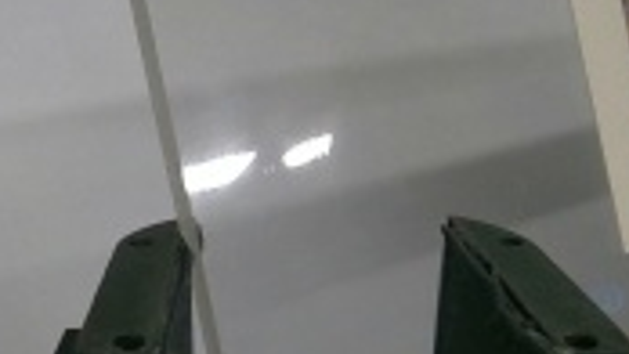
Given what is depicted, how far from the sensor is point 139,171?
21.6 cm

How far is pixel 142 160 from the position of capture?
22.0 cm

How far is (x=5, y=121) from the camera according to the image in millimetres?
216

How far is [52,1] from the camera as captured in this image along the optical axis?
0.261m

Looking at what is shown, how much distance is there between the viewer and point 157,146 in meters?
0.227
